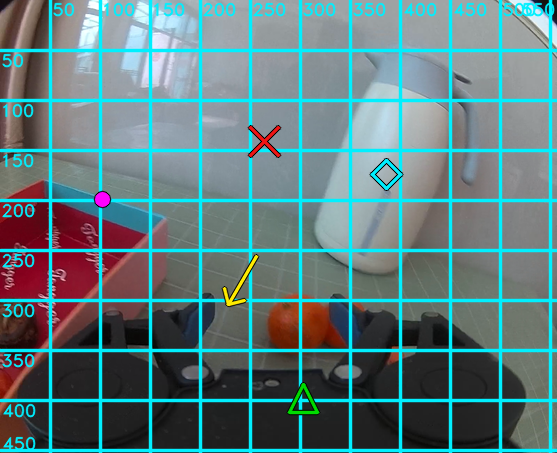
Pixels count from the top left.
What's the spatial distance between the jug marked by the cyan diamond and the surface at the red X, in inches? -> 7.6
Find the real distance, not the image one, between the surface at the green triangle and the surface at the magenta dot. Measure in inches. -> 8.4
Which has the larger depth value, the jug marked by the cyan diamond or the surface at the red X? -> surface at the red X
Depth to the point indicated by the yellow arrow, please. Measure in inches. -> 7.9
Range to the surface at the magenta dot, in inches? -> 7.2
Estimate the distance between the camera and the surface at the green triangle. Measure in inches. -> 1.9
